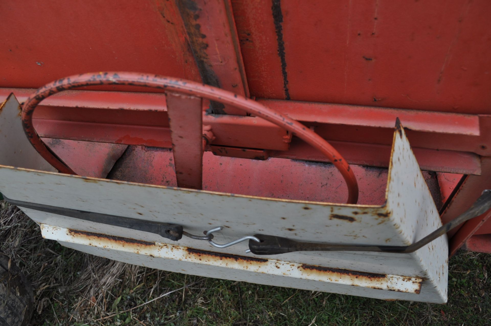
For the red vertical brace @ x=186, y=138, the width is 4.2 centimetres.
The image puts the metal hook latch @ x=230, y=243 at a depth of 68.5 centimetres.
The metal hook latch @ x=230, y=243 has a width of 3.1 centimetres.
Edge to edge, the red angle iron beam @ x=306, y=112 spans 7.1 centimetres.
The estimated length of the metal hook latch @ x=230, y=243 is 8.7 centimetres.
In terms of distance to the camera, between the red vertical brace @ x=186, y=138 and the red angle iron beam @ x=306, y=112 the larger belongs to the red angle iron beam.
